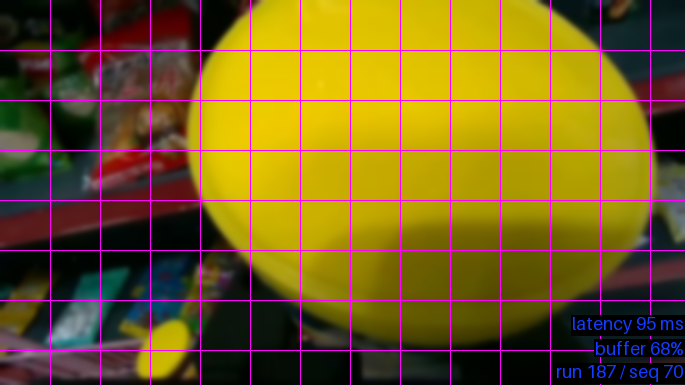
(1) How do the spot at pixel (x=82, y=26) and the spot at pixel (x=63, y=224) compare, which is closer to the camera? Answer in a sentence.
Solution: That's the spot at pixel (x=63, y=224).
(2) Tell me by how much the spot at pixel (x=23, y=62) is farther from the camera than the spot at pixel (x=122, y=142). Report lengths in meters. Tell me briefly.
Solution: by 0.10 metres
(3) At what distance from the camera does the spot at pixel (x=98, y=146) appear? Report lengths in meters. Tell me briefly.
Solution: Roughly 0.50 metres from the viewpoint.
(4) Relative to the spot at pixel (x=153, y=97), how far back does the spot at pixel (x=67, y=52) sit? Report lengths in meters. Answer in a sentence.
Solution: I'd say 0.10 metres.
